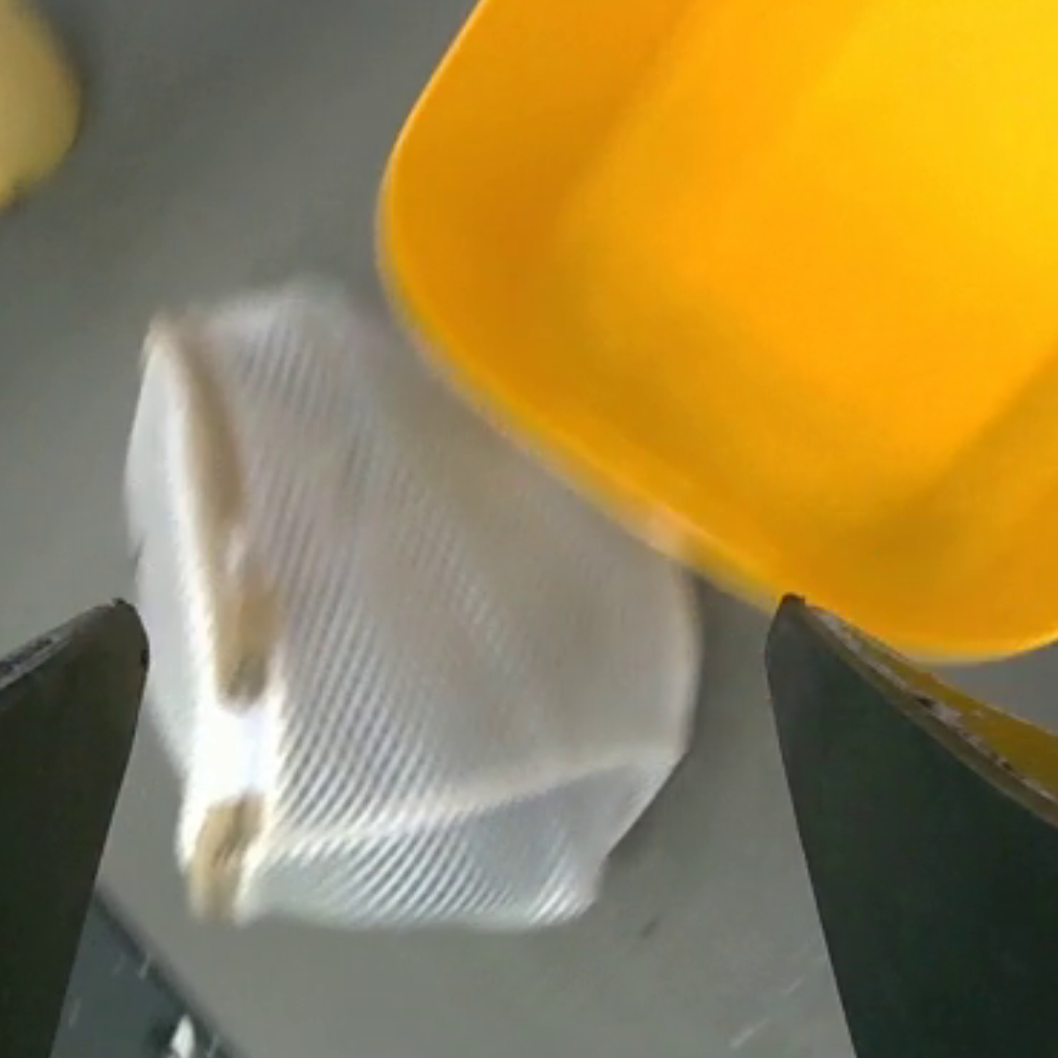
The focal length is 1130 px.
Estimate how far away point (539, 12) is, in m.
0.309
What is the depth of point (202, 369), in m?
0.291
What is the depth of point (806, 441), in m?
0.369
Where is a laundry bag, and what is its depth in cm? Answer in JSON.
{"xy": [409, 639], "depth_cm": 28.3}
